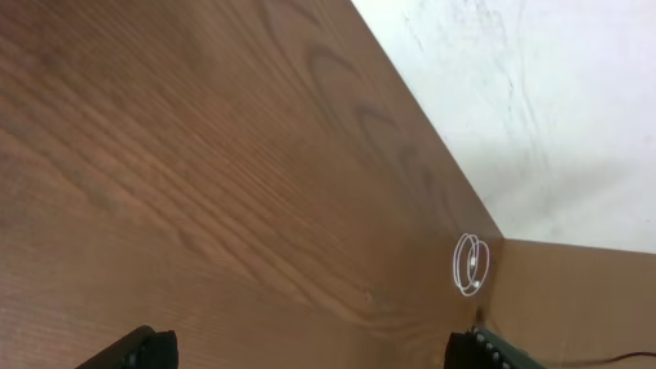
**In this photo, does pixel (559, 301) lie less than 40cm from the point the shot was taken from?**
No.

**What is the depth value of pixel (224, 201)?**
38.5cm.

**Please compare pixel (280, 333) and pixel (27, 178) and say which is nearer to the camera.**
Pixel (27, 178).

